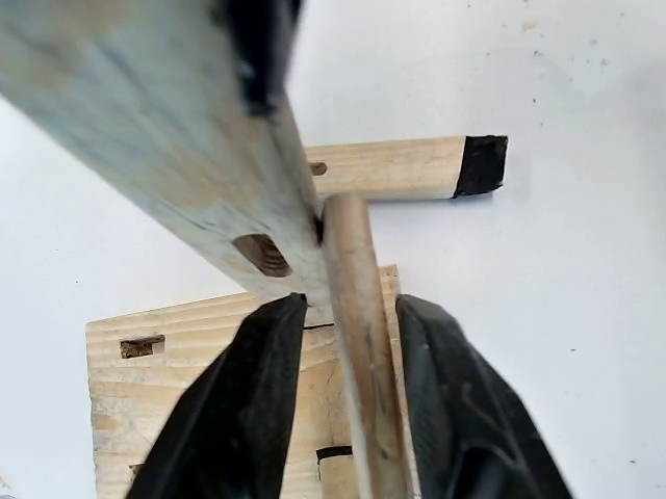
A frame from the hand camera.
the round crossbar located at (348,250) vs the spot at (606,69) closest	the round crossbar located at (348,250)
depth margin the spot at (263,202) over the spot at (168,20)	3 cm
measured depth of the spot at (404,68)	24 cm
